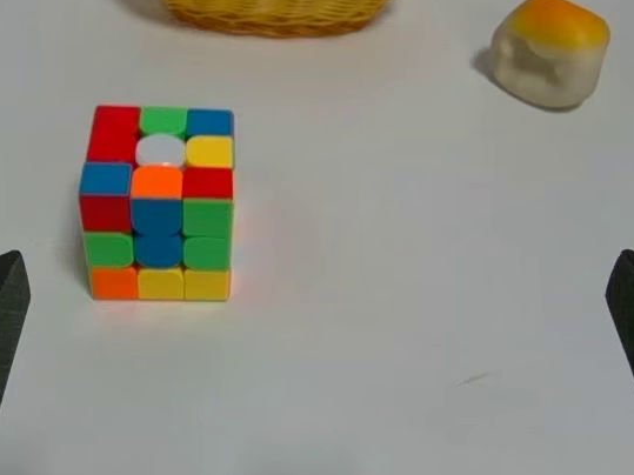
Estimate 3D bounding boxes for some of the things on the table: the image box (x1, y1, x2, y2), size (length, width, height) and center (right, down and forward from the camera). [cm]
1. colorful rubik's cube: [79, 106, 234, 301], [5.5, 5.2, 5.7], [-6.2, -1.0, 30.6] cm

